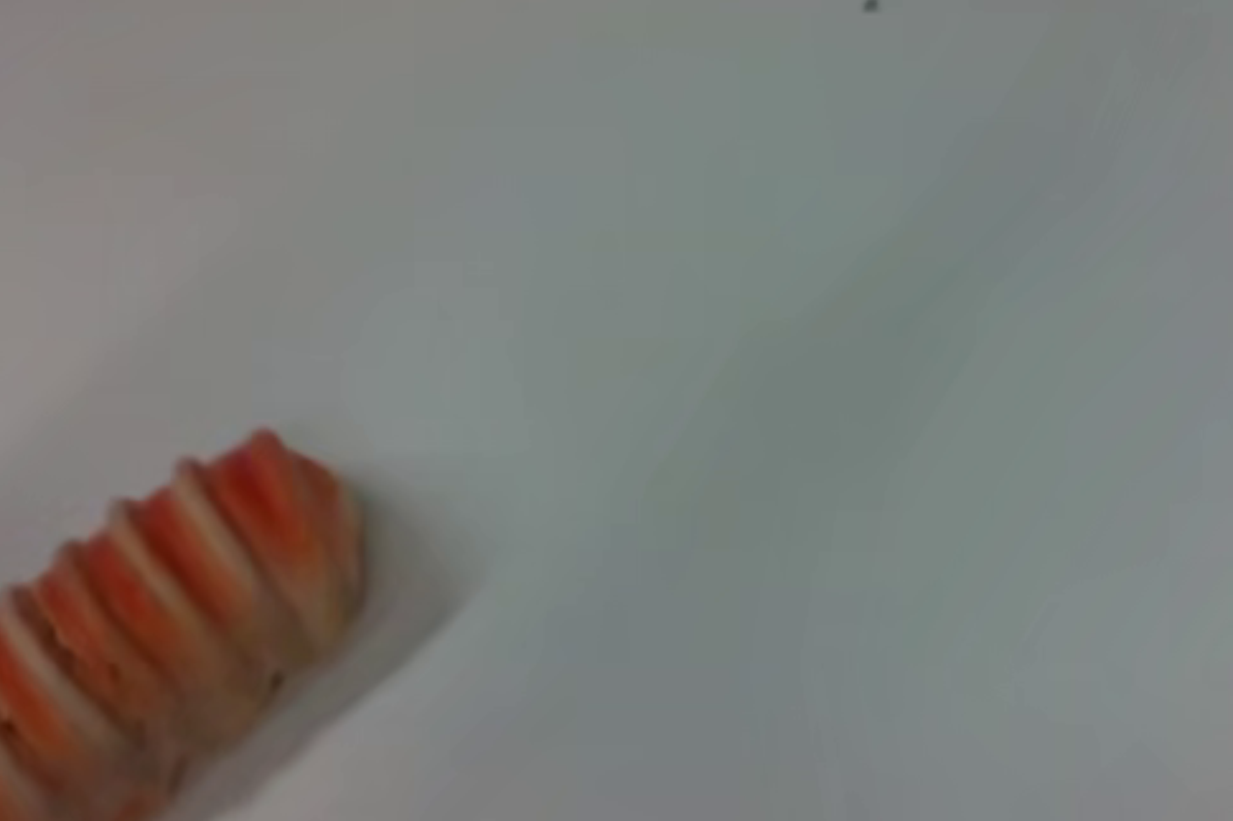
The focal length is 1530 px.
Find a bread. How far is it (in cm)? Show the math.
Position in the image: (115, 669)
Edge pixels: (34, 580), (184, 775)
Apparent size = √((184 − 34)² + (775 − 580)²) = 246 px
Real size ≈ 5.6 cm
Depth = focal length × real size ÷ apparent size = 1530 × 5.6 ÷ 246 = 34.8 cm
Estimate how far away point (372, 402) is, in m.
0.412
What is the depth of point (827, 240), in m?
0.402
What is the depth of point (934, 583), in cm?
33.8
